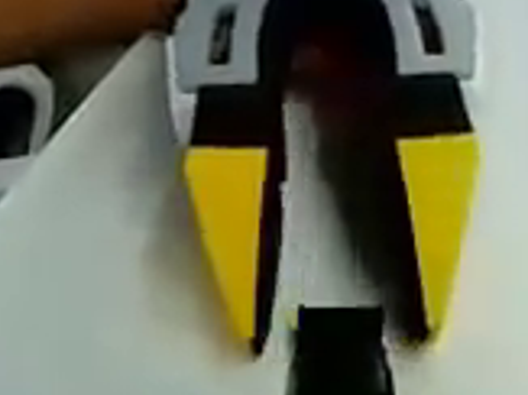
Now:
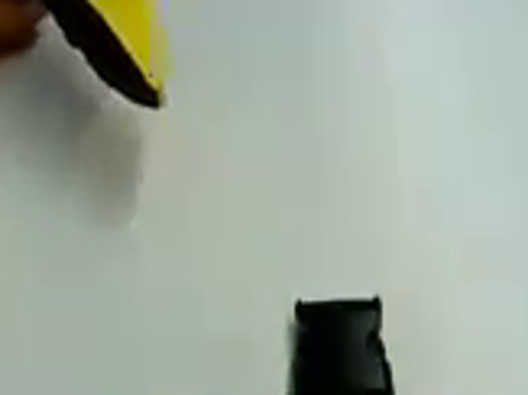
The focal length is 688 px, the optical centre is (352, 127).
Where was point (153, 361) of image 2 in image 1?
out of view
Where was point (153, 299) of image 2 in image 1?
out of view
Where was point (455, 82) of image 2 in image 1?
out of view
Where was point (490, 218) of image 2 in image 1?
out of view
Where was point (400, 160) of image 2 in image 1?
out of view
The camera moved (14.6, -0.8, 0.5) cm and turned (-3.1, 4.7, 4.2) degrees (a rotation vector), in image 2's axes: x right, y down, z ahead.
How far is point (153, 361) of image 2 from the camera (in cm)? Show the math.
In image 1: out of view, so can't triangulate
Depth by eye ~ 14.8 cm
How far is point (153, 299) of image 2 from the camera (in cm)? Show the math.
In image 1: out of view, so can't triangulate
Depth by eye ~ 16.6 cm
